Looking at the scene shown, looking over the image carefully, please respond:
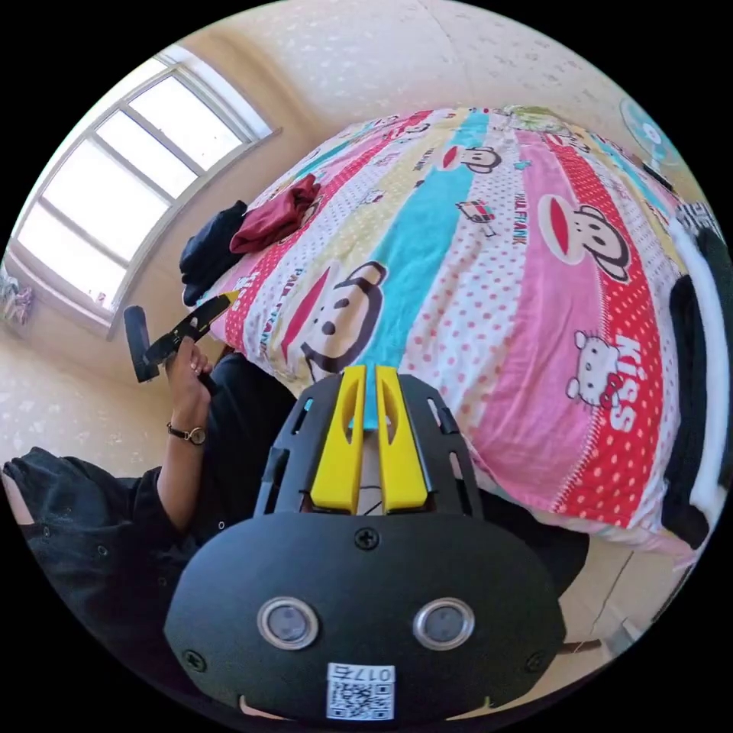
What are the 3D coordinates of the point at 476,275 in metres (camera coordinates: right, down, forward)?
(0.148, -0.134, 0.254)

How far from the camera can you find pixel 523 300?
0.21 meters

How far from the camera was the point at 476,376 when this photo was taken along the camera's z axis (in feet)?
0.67

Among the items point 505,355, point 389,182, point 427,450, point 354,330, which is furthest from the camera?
point 389,182

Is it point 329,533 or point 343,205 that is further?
point 343,205

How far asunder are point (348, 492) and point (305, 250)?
0.48 metres

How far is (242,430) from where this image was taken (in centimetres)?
35.0

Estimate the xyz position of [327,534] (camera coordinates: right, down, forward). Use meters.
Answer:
(-0.010, 0.040, 0.045)

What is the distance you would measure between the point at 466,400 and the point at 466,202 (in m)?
0.38

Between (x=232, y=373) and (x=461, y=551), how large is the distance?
1.658 feet

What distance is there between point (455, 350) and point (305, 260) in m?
0.34

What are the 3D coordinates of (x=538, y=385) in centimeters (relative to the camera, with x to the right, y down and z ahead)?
(17.4, 1.2, 17.7)

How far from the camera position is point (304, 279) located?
0.37 metres

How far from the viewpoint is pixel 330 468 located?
0.07 metres

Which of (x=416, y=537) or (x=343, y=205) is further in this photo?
(x=343, y=205)

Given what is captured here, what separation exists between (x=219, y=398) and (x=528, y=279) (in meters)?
0.56

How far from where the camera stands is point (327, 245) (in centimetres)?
38.4

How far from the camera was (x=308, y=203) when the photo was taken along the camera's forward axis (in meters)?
0.51

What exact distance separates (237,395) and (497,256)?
1.709 feet

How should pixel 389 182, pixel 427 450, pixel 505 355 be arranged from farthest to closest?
pixel 389 182
pixel 505 355
pixel 427 450

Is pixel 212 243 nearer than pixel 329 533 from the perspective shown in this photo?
No

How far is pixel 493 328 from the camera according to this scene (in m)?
0.22

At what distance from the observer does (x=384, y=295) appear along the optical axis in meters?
0.29
